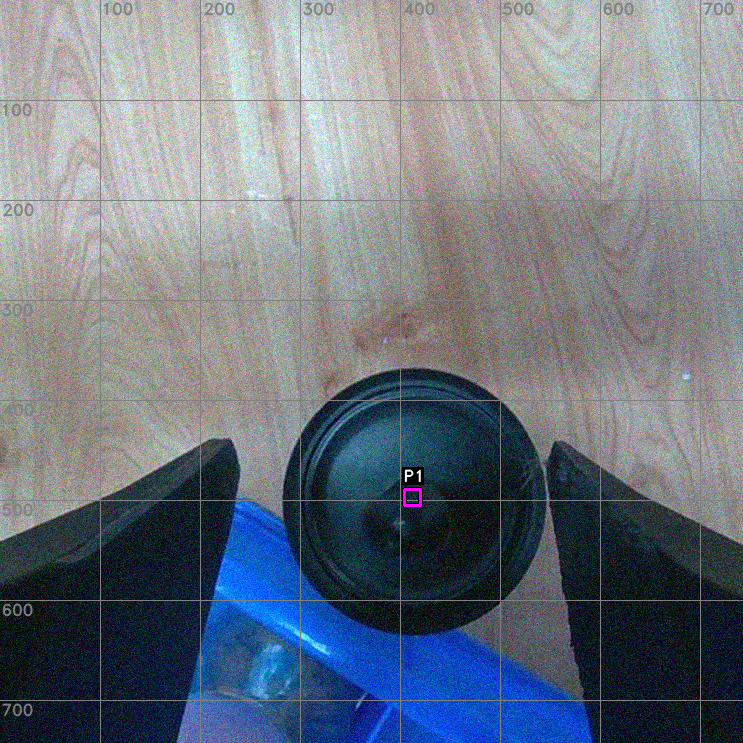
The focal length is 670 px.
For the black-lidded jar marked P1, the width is 60 mm.
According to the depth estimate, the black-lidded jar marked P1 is 123 mm from the camera.
